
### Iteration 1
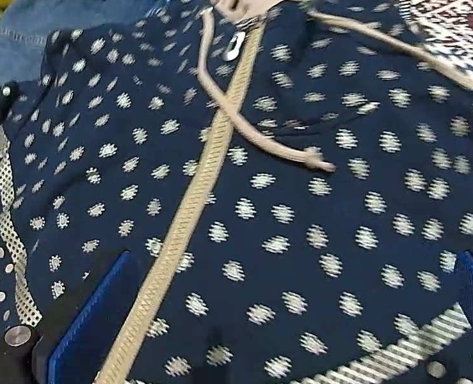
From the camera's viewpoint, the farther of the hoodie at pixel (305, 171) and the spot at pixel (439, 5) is the spot at pixel (439, 5).
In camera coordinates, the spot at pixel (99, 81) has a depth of 29.6 centimeters.
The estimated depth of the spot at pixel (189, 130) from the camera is 25.6 centimeters.

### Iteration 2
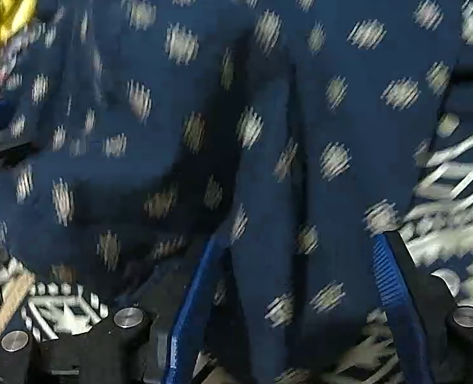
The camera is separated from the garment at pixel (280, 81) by 12.9 centimeters.
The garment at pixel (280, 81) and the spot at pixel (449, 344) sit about 9.7 centimeters from each other.
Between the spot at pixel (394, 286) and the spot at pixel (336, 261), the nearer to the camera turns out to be the spot at pixel (394, 286).

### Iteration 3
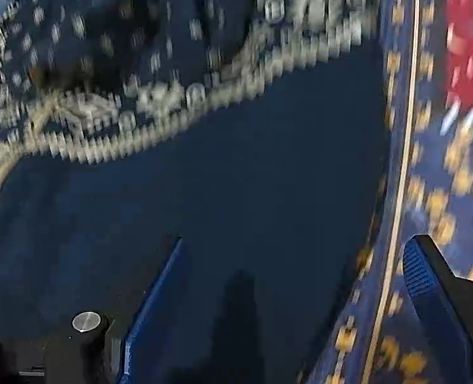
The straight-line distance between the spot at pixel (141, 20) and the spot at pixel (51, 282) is 16.7 centimeters.
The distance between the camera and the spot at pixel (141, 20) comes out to 23.4 centimeters.
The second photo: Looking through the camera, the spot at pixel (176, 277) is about 9.8 centimeters away.
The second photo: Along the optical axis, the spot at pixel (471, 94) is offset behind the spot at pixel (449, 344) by 6.7 centimeters.
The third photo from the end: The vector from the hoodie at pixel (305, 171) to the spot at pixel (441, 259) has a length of 9.4 centimeters.
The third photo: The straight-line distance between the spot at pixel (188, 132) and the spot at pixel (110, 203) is 5.5 centimeters.
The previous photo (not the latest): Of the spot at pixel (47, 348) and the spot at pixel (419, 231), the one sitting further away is the spot at pixel (419, 231).
